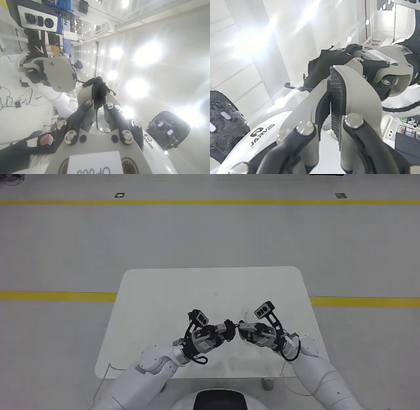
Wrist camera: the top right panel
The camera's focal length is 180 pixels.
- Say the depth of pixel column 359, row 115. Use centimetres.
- 8.7 centimetres
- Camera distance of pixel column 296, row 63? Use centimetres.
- 595.4 centimetres
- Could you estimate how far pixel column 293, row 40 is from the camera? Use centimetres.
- 566.3 centimetres
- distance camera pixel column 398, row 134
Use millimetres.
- 4842 millimetres
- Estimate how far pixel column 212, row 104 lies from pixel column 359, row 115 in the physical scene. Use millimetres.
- 647 millimetres
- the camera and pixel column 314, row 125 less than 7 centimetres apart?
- nope
